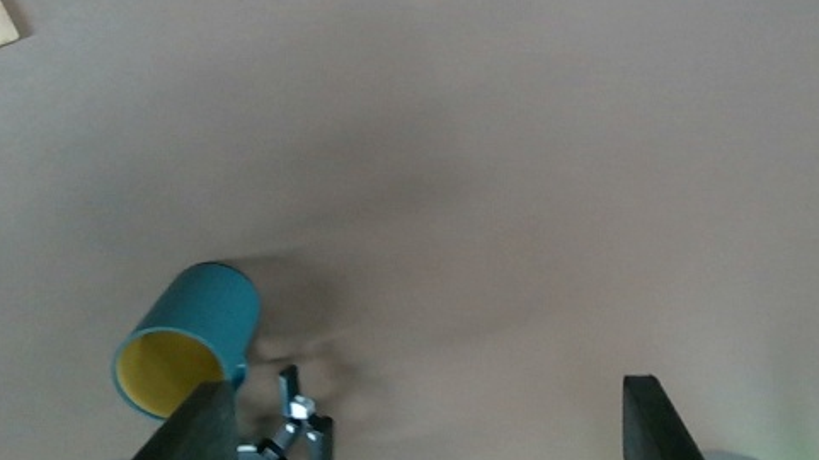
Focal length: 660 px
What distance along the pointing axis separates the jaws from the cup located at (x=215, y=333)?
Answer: 29.1 centimetres
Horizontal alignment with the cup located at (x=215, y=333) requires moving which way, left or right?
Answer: left
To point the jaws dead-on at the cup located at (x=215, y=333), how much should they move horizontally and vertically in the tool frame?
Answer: left by 16.9 centimetres; down by 10.4 centimetres
